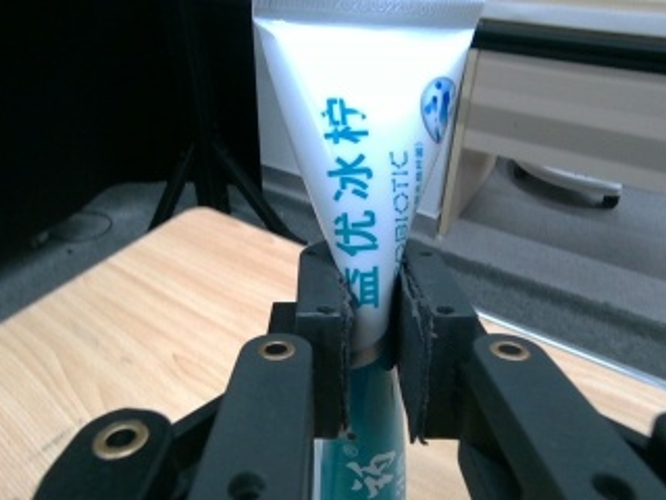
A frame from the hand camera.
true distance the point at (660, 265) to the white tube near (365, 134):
5.5ft
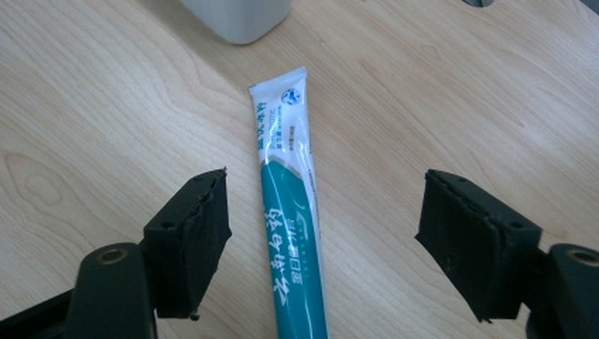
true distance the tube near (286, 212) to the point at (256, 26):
0.4ft
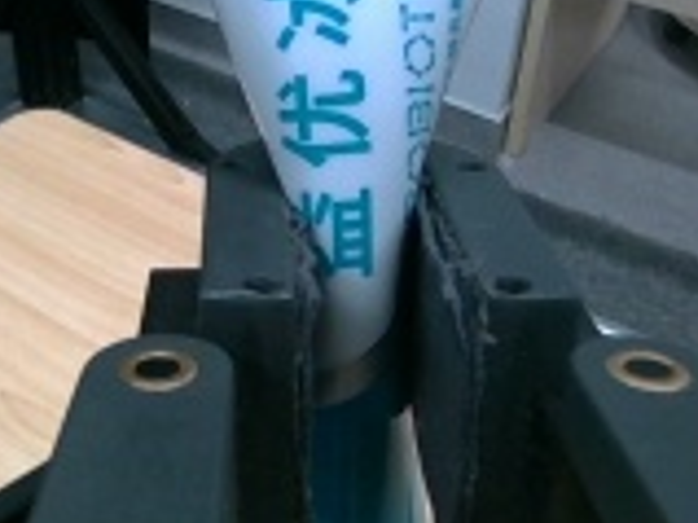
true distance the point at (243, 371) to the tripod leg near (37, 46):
5.0ft
